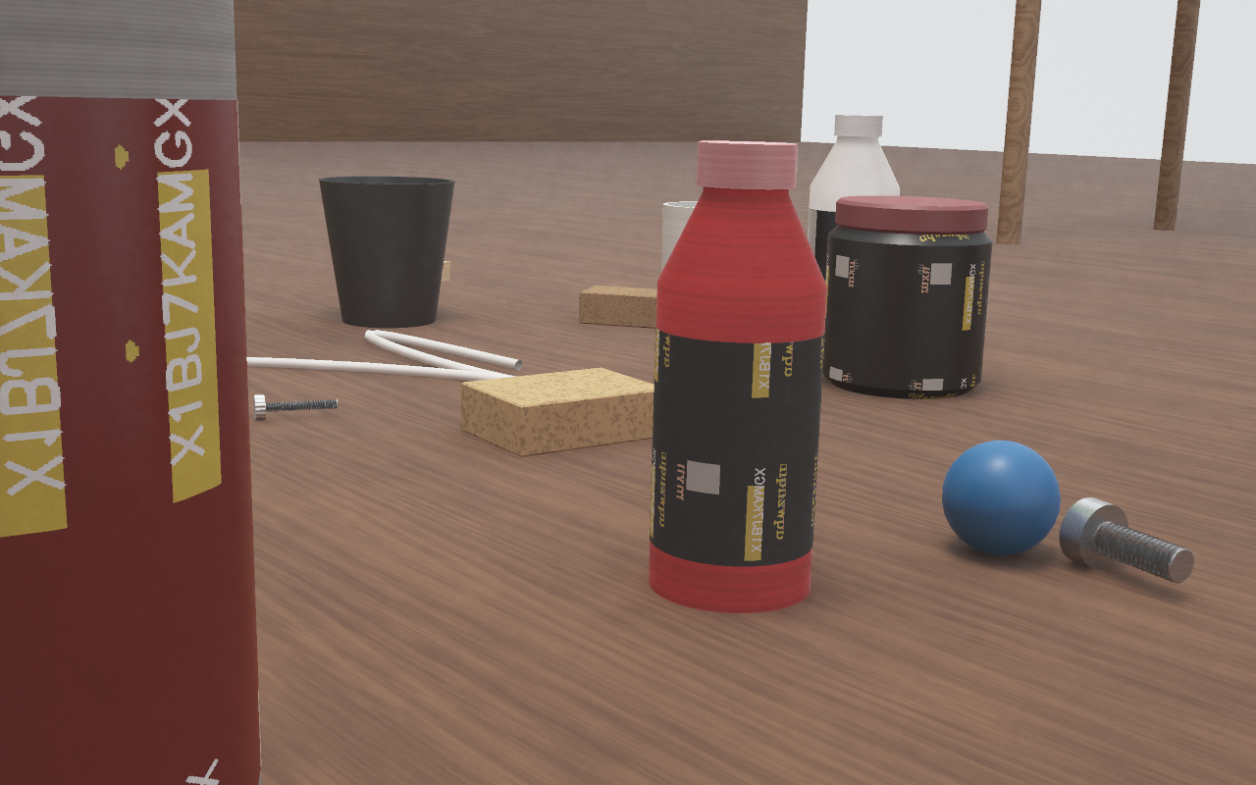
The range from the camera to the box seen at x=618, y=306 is thirty-six inches.
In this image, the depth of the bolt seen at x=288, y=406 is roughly twenty-five inches.
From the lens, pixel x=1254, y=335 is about thirty-eight inches away.
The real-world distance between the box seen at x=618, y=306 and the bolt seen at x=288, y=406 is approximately thirteen inches.
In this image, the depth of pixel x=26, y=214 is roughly seven inches.
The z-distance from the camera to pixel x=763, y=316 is fifteen inches.
